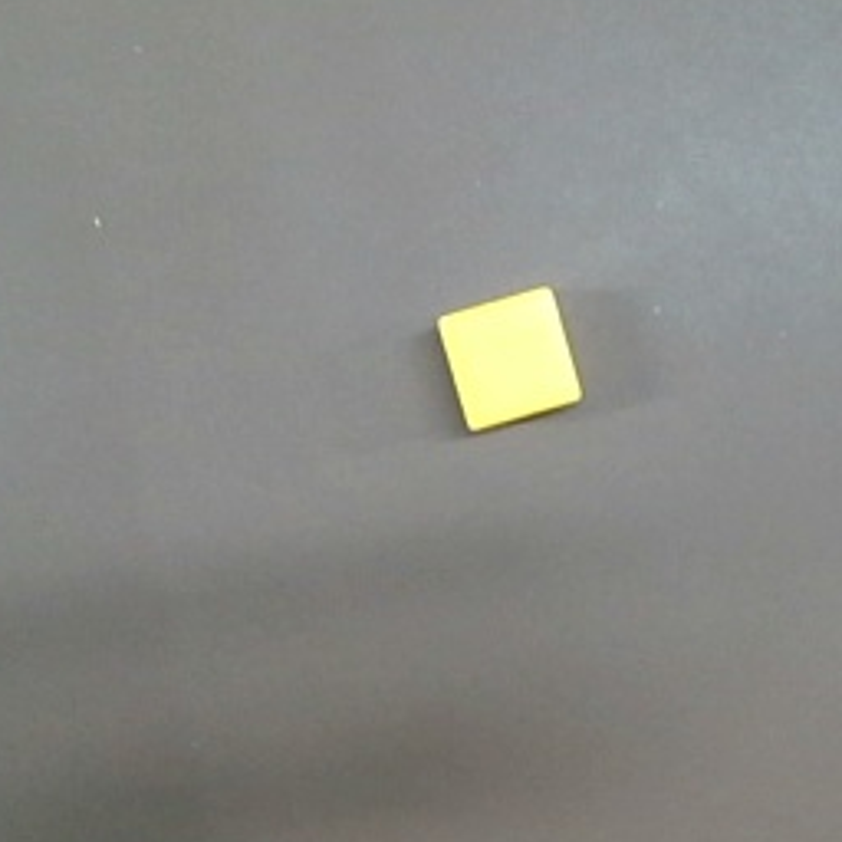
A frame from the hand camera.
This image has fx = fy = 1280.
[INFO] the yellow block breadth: 2.0 inches
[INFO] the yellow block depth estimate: 21.7 inches
